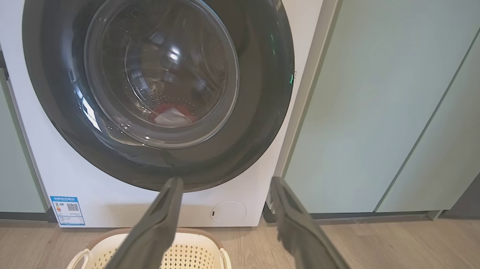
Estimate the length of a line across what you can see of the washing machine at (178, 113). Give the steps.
True size ≈ 56.7 cm
Edge pixels: (18, 113), (289, 113)
Size in the image = 289 − 18 = 271 px
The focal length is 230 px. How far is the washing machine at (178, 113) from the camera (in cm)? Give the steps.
Depth = focal length × true size / size in the image = 230 × 56.7 / 271 = 48.1 cm
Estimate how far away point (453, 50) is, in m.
0.544
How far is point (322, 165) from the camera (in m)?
0.663
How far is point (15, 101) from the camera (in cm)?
44.7
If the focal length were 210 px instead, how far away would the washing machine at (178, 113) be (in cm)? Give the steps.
Depth = focal length × true size / size in the image = 210 × 56.7 / 271 = 43.9 cm
